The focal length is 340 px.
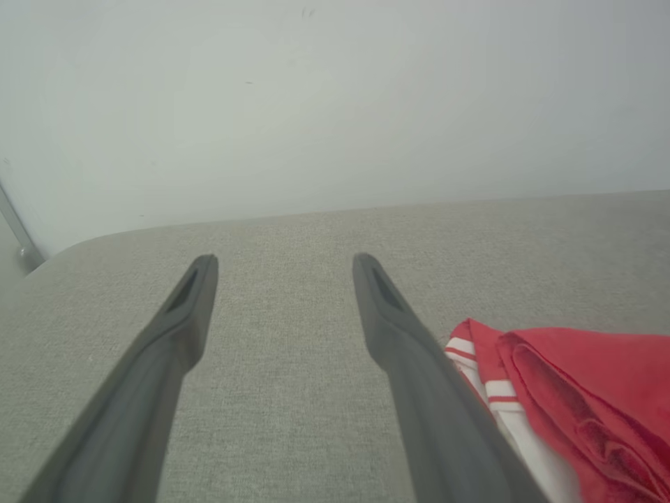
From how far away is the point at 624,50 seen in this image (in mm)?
569

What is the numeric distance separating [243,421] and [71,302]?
251 mm

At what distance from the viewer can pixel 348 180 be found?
0.663 meters

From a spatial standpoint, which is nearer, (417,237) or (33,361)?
(33,361)

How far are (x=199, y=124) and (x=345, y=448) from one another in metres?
0.585

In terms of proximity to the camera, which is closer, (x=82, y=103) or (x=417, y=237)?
(x=417, y=237)

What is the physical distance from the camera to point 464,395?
0.211 feet

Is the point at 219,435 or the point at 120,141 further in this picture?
the point at 120,141

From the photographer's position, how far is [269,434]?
20.6cm

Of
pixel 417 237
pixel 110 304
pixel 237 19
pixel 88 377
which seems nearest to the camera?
pixel 88 377

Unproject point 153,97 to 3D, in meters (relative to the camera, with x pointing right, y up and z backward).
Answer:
(-0.324, 0.277, -0.570)

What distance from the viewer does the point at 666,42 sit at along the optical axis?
56.4 centimetres

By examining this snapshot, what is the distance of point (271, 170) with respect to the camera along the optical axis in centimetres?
64.6

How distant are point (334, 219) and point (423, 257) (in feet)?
0.466

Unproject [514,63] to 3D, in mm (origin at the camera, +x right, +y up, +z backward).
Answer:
(294, 309, -571)

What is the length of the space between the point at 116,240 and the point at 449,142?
577 millimetres

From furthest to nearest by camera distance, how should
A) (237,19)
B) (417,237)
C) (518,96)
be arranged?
1. (518,96)
2. (237,19)
3. (417,237)

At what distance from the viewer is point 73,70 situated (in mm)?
537

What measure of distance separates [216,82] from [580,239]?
1.866 feet

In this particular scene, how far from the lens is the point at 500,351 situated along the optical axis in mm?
231

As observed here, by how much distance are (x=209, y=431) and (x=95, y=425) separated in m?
0.177

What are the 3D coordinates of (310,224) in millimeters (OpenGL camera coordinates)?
(-32, 36, -444)

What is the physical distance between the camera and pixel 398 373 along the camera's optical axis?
0.076 metres
